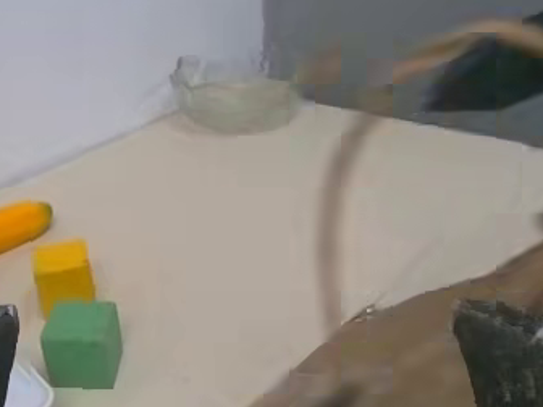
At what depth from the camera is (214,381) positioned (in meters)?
0.392

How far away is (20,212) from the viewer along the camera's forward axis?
1.807 ft

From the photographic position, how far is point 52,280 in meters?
0.435

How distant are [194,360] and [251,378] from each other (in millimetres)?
41

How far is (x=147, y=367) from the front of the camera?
0.402m

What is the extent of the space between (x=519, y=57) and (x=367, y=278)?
11.33 inches

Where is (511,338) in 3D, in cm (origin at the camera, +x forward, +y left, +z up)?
(9.1, -3.3, -1.9)

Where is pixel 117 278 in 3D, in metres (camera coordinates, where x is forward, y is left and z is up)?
(0.497, 0.123, -0.061)

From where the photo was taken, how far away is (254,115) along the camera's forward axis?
0.792 m

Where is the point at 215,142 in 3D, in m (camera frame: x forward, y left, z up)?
(0.774, 0.069, 0.070)

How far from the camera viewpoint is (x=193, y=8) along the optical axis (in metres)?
0.850

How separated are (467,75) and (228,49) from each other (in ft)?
2.370

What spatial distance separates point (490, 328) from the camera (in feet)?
0.321

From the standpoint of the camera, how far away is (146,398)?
378 millimetres

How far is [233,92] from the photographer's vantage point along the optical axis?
76.4 cm
